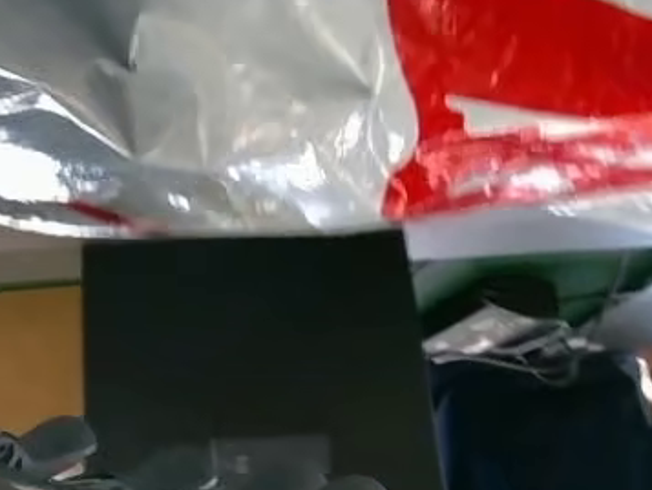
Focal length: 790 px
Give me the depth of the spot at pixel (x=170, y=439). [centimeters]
32.4 centimeters.
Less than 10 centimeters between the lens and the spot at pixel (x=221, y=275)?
No.
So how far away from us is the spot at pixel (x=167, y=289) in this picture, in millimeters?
350 millimeters.
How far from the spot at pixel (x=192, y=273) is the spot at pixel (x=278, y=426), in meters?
0.079 meters.
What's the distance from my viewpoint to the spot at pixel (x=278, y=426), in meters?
0.331 meters.
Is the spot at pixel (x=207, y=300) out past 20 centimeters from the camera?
Yes.
